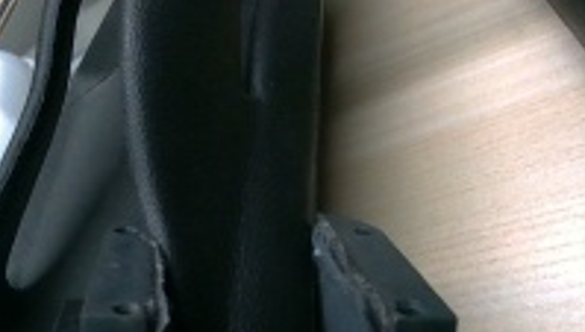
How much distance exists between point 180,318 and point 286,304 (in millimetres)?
15

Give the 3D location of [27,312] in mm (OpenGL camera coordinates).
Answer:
(-66, -36, -149)

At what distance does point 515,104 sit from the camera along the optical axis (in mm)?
163

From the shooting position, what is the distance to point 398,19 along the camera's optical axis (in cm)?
20.8

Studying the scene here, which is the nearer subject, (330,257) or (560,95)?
(330,257)

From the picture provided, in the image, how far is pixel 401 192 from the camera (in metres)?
0.167

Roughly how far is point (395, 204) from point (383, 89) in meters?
0.042

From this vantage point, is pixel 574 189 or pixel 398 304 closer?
pixel 398 304

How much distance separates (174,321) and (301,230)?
1.01 inches

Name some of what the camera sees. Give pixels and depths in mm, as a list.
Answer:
- sandal (221, 166): 102 mm

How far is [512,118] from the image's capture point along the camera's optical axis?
161 millimetres

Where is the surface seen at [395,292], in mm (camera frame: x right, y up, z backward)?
(12, -15, -80)

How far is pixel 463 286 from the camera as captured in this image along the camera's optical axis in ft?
0.464

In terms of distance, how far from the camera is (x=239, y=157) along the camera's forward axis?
10.7cm

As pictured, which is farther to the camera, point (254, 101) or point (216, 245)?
point (254, 101)

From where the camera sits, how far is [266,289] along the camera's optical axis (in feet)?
0.303

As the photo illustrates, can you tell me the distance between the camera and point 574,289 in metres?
0.128

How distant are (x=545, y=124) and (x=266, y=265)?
8.8 centimetres
